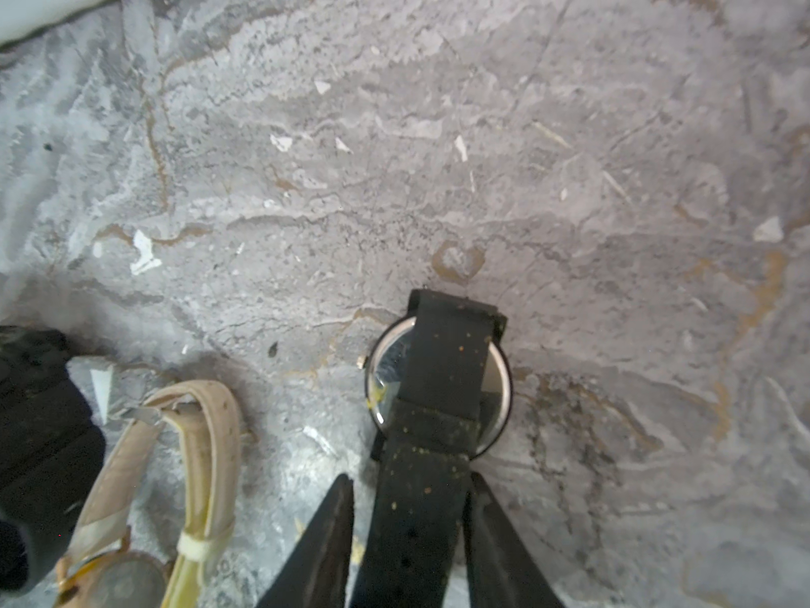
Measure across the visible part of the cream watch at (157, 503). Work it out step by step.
Actual size ~ 4.7 cm
Edges: (98, 476), (231, 537)
Size in the image = sqrt((231 - 98)**2 + (537 - 476)**2) = 146 px
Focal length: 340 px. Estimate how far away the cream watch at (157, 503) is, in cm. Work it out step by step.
Distance = focal length * actual size / size in the image = 340 * 4.7 / 146 = 10.9 cm
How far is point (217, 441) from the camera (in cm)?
10.0
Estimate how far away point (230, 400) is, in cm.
11.0
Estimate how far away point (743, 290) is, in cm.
8.5
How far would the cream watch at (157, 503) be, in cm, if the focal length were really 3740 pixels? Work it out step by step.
Distance = focal length * actual size / size in the image = 3740 * 4.7 / 146 = 120.4 cm
